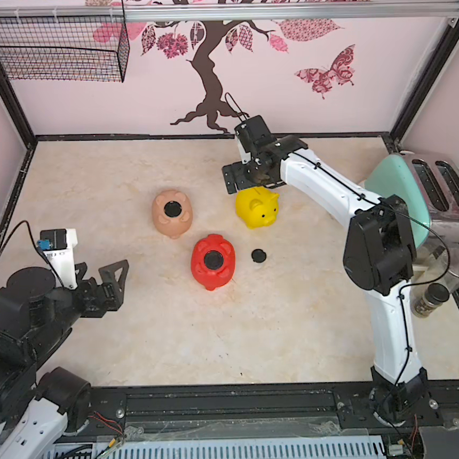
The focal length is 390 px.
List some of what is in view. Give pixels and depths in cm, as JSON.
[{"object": "red piggy bank", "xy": [213, 259], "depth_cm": 86.6}, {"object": "black plug near red pig", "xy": [213, 259], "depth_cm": 86.6}, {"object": "black plug", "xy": [172, 208], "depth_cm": 95.1}, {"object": "black wire basket", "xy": [85, 50], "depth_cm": 82.5}]
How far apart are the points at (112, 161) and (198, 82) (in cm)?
35.3
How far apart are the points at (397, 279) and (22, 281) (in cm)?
54.2
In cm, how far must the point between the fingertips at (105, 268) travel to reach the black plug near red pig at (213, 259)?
27.0
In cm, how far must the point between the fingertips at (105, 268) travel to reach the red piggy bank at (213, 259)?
27.0
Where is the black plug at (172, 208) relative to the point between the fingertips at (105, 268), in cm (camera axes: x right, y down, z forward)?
9.9, -7.9, 26.8
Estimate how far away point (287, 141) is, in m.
0.732
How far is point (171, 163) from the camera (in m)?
1.170
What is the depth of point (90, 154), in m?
1.192
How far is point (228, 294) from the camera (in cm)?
90.4
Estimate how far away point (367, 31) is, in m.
1.030
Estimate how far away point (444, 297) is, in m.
0.799
